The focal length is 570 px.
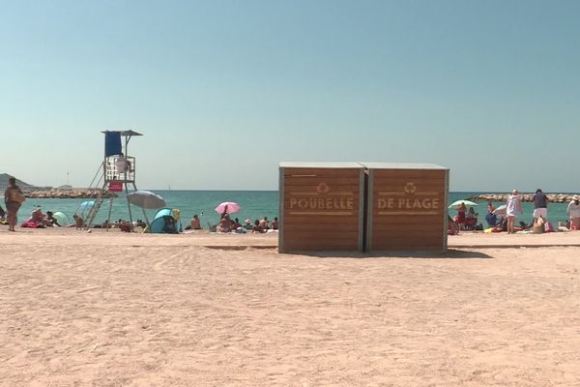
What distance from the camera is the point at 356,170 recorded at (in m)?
11.6

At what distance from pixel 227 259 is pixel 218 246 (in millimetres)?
1809

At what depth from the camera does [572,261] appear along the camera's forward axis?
10.8 m

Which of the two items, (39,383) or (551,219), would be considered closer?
(39,383)

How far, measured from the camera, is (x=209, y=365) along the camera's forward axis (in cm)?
438

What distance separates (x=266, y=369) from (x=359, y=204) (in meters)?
7.53

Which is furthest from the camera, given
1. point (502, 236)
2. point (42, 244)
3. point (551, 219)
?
point (551, 219)

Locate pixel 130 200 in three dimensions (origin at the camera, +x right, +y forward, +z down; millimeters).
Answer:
(-6416, 23109, 293)

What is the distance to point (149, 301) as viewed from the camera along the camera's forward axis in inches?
264

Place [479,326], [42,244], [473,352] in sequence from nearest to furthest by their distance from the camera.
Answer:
[473,352] < [479,326] < [42,244]

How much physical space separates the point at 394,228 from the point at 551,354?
724 centimetres

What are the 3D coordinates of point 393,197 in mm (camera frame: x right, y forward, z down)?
(2119, 11680, 89)

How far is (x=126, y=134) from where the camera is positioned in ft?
77.5

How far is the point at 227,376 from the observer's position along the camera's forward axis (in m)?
4.11

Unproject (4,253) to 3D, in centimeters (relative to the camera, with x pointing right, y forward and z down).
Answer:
(-543, 1089, 113)

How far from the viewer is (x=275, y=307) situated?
6.57 metres

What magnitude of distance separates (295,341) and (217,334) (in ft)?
2.42

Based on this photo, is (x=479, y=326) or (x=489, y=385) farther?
(x=479, y=326)

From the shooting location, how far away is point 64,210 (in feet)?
226

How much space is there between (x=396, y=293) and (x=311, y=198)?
14.5 ft

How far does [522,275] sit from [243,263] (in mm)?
4680

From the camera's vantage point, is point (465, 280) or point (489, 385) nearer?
point (489, 385)

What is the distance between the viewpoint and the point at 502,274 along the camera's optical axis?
30.3 feet
